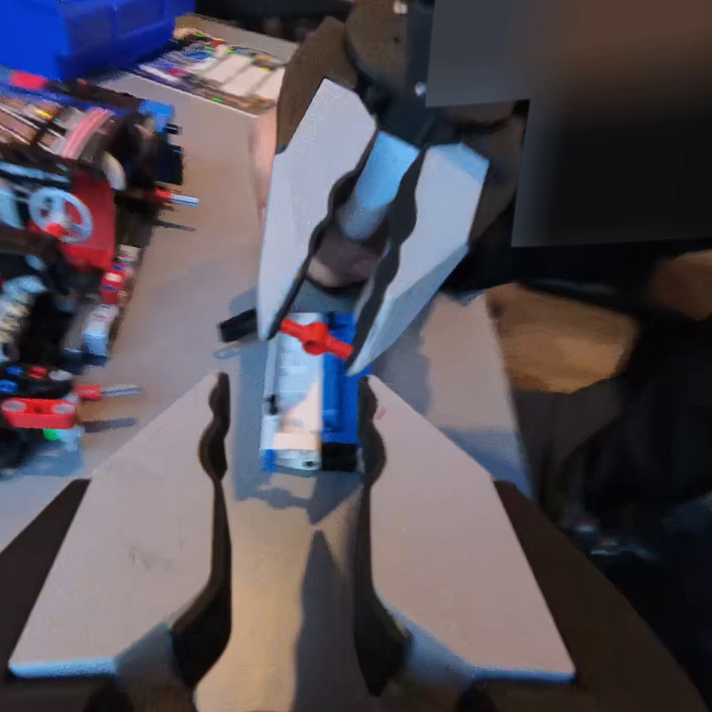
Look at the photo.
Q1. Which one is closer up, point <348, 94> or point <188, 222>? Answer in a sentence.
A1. The nearer to the camera, of point <348, 94> and point <188, 222>, is point <348, 94>.

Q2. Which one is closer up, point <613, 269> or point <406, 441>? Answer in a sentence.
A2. The nearer to the camera, of point <613, 269> and point <406, 441>, is point <406, 441>.

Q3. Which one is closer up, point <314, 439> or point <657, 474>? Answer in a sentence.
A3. The nearer to the camera, of point <314, 439> and point <657, 474>, is point <314, 439>.

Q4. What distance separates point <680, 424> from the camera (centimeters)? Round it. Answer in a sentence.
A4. Relative to the camera, point <680, 424> sits at a depth of 28 cm.

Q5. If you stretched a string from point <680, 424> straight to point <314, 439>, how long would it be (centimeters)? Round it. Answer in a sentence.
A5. The distance separating point <680, 424> and point <314, 439> is roughly 20 cm.

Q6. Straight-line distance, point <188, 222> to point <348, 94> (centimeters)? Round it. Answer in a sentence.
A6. Point <348, 94> lies at a distance from point <188, 222> of about 16 cm.

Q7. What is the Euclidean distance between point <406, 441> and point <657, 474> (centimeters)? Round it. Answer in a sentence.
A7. Going straight from point <406, 441> to point <657, 474> covers 23 cm.

